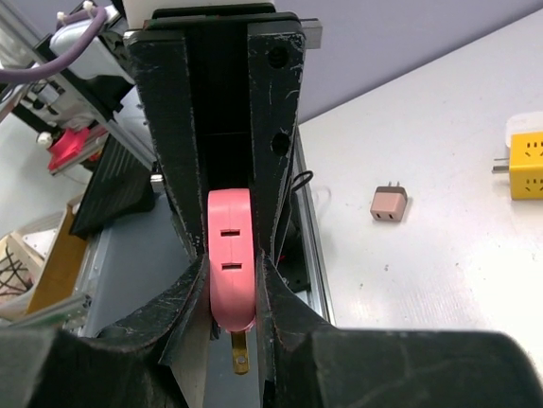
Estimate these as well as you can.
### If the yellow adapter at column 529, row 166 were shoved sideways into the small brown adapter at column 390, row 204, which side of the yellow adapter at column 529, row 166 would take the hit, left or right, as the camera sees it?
left

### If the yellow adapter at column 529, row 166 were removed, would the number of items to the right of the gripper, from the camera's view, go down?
yes

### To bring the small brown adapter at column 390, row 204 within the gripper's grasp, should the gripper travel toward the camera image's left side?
no

